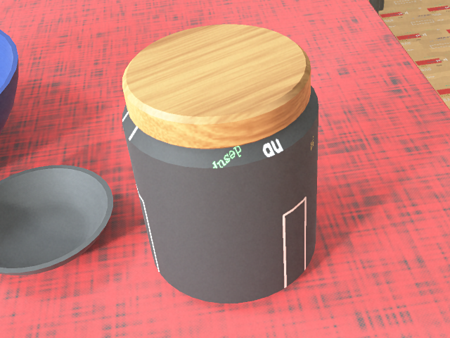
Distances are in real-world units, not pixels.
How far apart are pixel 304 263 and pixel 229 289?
4.1 cm

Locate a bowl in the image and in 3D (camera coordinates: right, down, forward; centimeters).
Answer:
[50,217], at (-9.8, 2.7, 34.3)

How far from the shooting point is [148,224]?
283 millimetres

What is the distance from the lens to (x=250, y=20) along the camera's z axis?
522mm

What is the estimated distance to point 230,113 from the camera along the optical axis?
224 mm

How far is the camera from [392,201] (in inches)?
13.26

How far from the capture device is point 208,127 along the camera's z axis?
0.224 m

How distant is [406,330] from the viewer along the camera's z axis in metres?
0.272

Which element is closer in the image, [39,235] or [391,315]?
[391,315]

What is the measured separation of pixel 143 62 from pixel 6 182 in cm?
13.6

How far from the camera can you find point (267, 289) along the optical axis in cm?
28.2

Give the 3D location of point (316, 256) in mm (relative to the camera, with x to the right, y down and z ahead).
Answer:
(47, 45, 310)

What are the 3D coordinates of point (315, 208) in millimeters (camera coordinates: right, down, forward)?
(43, 18, 287)

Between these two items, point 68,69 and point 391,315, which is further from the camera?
point 68,69

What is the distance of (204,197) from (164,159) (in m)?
0.022

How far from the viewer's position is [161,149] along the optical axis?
0.239m

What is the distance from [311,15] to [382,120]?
16.3cm

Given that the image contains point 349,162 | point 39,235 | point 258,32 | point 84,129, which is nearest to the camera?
point 258,32
